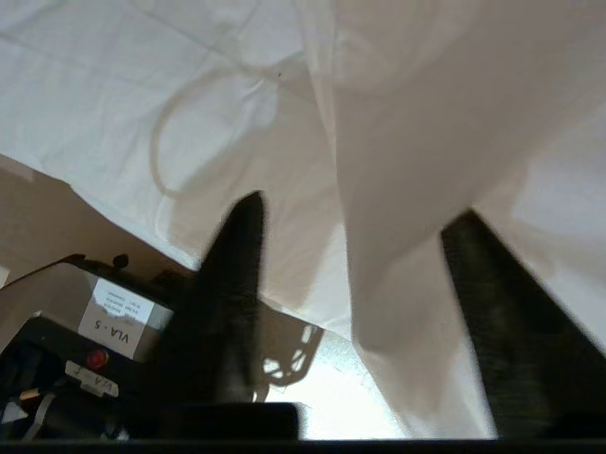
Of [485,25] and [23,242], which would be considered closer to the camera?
[485,25]

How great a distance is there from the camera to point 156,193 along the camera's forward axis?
305mm

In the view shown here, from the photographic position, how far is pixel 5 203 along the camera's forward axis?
1.019 metres

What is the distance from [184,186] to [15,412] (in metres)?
0.732

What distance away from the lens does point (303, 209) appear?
10.84 inches

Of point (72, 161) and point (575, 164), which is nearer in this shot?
point (575, 164)

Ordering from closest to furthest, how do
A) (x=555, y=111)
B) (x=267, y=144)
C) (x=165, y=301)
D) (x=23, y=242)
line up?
1. (x=555, y=111)
2. (x=267, y=144)
3. (x=165, y=301)
4. (x=23, y=242)

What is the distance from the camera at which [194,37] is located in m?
0.293

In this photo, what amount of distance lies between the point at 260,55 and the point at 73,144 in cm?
15.8

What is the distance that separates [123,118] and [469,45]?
23.8 centimetres

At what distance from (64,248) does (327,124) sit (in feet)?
3.154

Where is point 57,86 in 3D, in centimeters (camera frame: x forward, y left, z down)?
(31.1, 18.4, -10.5)

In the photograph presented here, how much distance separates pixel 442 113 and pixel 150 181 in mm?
210

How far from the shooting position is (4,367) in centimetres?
73.3

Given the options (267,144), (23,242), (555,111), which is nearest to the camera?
(555,111)

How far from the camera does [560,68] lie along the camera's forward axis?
19.2 centimetres

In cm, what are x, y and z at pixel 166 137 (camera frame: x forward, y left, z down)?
(29.7, 9.8, -6.4)

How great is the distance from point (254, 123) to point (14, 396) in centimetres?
77.6

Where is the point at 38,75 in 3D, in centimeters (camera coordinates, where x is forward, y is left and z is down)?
(31.7, 20.1, -11.5)

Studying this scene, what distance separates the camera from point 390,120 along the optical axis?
0.706ft

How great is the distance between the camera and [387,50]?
0.210 metres

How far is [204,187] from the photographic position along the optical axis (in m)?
0.294

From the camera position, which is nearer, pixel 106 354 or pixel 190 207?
pixel 190 207
